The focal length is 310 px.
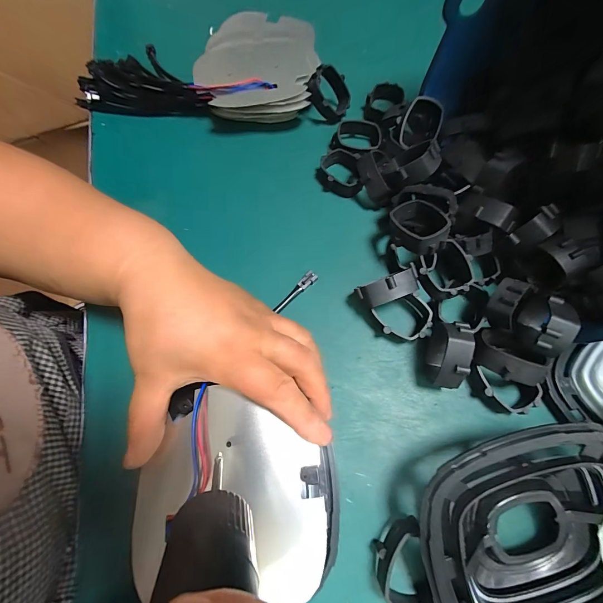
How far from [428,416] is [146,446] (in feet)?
0.654

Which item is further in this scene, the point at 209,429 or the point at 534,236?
the point at 534,236

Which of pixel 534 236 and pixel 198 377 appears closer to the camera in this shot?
pixel 198 377

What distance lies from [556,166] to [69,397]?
424 mm

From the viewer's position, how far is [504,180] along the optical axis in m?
0.251

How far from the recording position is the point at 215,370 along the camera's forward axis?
0.189 meters

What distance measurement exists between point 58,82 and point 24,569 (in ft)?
2.735

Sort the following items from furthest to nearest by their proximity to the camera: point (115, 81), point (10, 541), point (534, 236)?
point (115, 81) → point (534, 236) → point (10, 541)

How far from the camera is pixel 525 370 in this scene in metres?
0.221

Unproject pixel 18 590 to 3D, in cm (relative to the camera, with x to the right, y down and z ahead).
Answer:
(-15.0, 15.3, 16.6)

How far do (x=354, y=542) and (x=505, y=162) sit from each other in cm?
30.3

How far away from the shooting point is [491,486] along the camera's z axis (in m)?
0.204

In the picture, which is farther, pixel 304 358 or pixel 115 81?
pixel 115 81

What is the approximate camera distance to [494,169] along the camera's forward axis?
254mm

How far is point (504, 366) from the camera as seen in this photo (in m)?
0.227

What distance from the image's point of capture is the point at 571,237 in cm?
23.2

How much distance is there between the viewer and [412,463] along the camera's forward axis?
23.1 centimetres

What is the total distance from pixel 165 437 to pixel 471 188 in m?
0.302

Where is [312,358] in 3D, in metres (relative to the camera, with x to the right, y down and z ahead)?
(0.007, 0.038, 0.209)

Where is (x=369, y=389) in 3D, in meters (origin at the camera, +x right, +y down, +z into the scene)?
(0.054, 0.070, 0.250)

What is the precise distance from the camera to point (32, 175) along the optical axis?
0.227 meters

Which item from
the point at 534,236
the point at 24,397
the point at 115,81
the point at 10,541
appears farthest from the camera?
the point at 115,81

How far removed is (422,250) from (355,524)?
20.6cm
